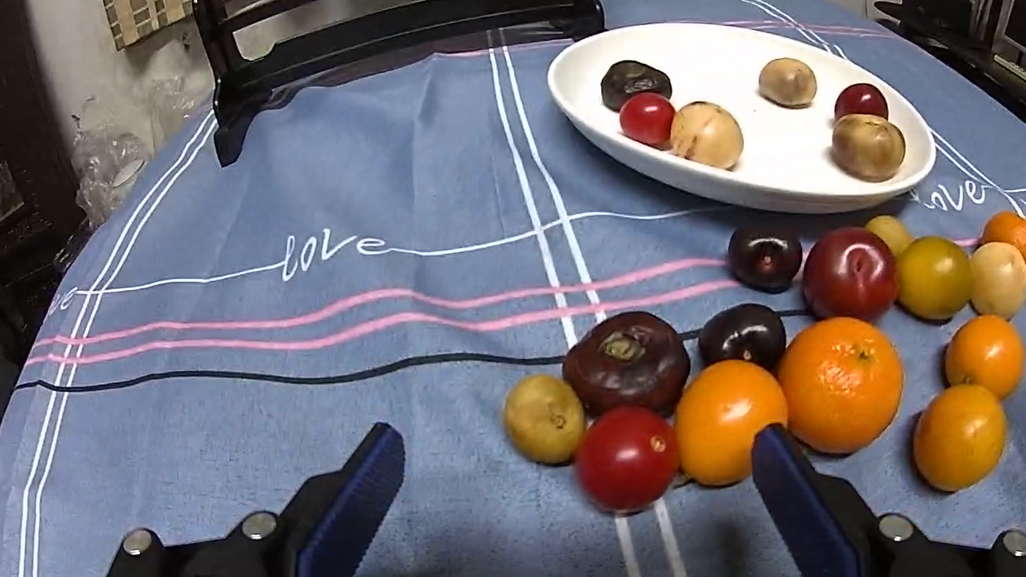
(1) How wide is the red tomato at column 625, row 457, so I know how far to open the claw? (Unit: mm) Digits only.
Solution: 30
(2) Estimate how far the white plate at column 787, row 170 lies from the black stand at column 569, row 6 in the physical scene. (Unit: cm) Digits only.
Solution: 27.2
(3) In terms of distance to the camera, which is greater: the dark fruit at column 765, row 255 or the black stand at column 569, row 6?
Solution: black stand
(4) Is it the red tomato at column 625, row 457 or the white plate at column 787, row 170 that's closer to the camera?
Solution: red tomato
